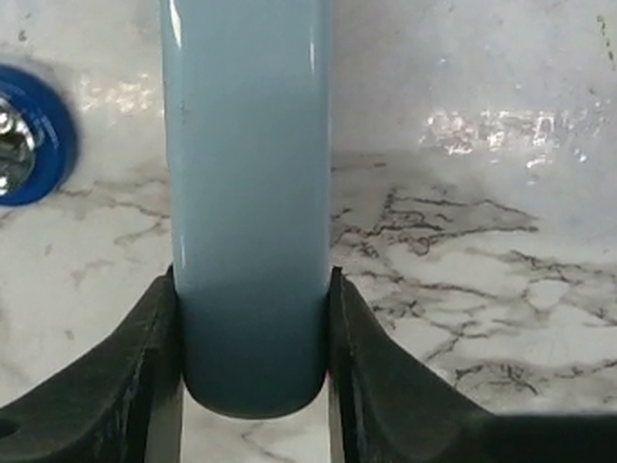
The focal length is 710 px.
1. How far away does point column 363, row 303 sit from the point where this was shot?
12.8 centimeters
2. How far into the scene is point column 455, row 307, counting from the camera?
19.7 centimeters
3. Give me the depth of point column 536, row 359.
20.3 centimeters
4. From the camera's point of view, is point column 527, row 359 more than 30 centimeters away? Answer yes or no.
no
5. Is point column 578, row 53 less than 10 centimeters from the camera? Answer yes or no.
no
